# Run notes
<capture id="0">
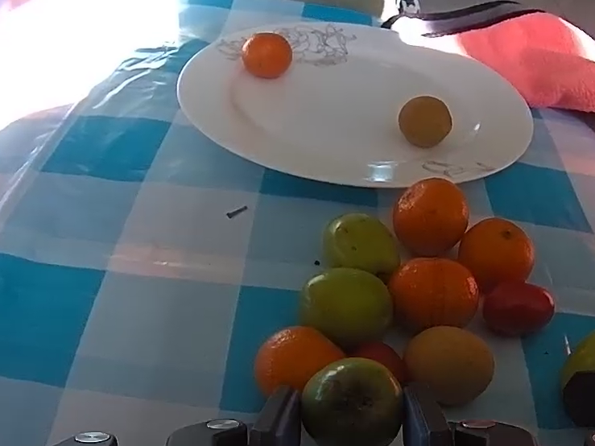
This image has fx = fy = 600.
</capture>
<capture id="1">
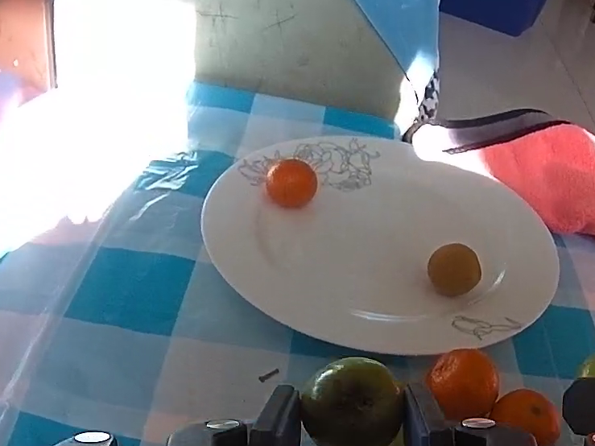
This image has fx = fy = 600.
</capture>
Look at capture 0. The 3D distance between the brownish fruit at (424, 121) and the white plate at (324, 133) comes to 2 inches.
